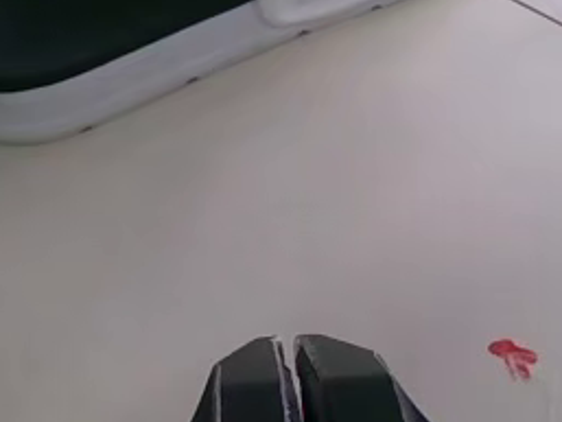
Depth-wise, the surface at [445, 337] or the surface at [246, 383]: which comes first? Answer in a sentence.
The surface at [246, 383] is closest.
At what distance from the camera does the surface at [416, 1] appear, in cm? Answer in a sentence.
It's about 32.6 centimeters away.
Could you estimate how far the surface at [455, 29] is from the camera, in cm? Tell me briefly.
About 31.4 centimeters.
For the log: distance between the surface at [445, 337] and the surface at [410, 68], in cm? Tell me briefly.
Somewhere around 11.0 centimeters.
